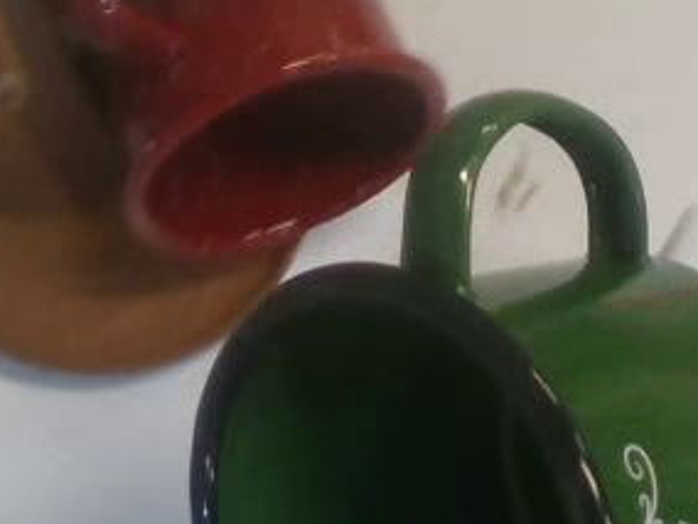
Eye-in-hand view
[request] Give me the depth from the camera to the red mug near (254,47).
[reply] 38.2 cm
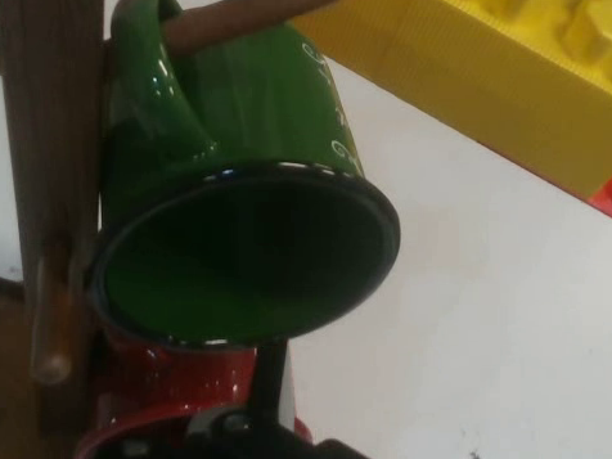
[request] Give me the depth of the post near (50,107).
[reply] 18.7 cm
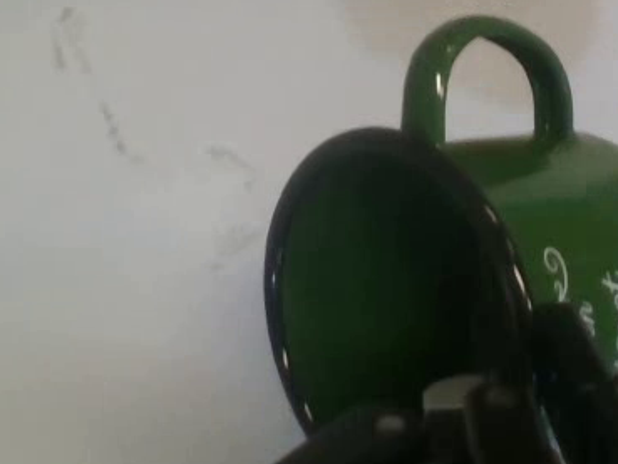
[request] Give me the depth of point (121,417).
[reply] 47.9 cm
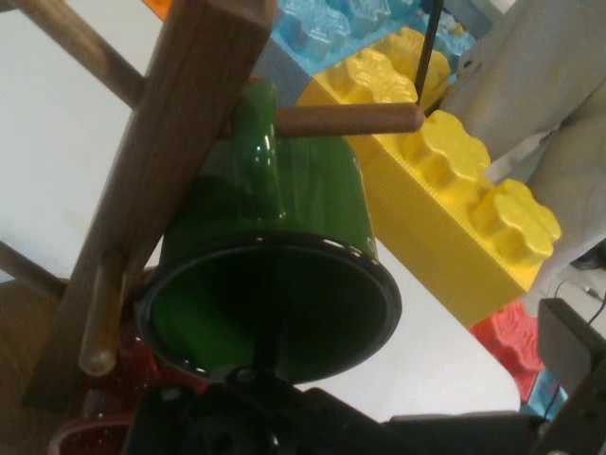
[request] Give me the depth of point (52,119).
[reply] 46.2 cm
